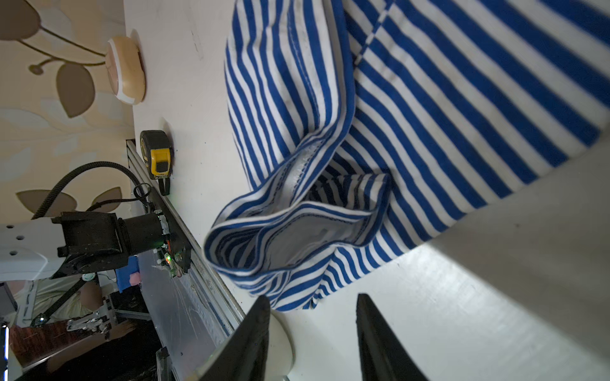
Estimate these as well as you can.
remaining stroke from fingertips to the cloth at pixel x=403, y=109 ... 4.5 cm
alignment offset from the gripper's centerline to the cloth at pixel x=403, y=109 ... 4.5 cm to the right / 7.4 cm up
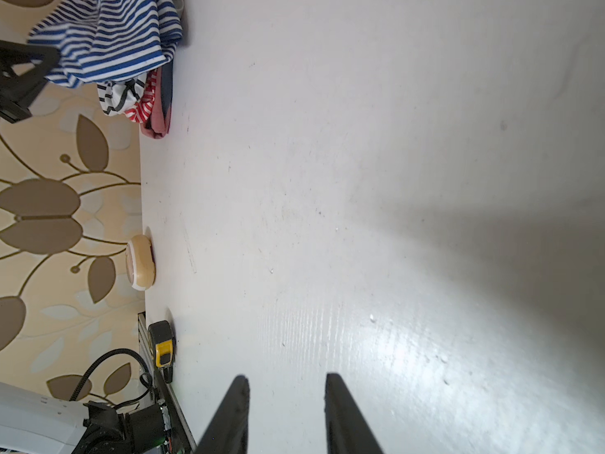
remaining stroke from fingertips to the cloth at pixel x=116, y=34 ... 33.7 cm
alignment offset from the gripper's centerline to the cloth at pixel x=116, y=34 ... 20.2 cm to the left / 14.2 cm up
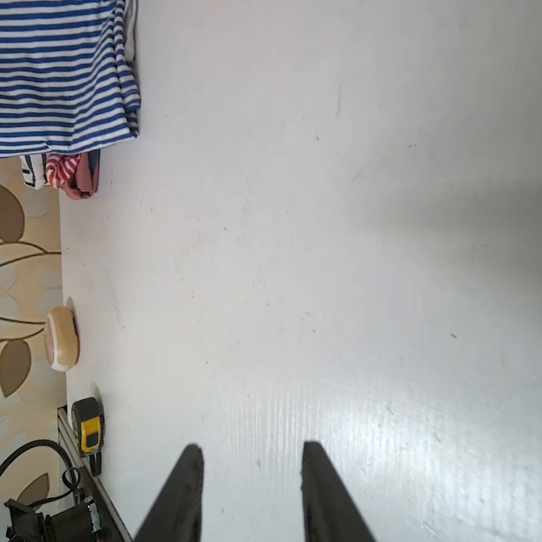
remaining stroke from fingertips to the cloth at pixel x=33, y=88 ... 36.0 cm
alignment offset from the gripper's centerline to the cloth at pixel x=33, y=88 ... 23.4 cm to the left / 8.3 cm up
